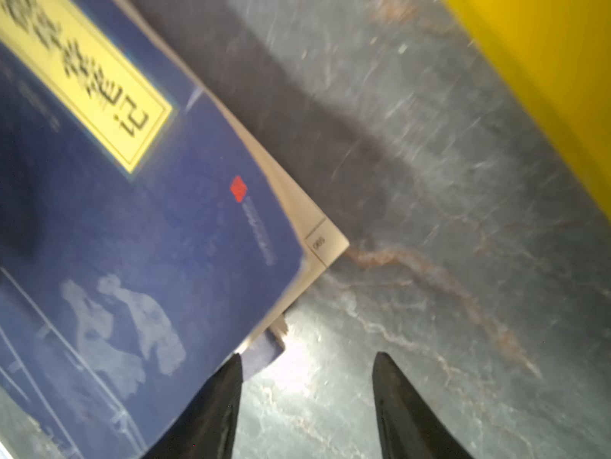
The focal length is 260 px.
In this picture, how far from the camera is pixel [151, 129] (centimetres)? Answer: 9.5
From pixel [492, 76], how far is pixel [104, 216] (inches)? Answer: 7.1
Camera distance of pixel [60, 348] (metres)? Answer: 0.120
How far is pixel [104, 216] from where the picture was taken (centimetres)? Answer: 10.5
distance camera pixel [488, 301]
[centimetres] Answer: 13.2
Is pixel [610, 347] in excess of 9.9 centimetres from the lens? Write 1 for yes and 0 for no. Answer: 1
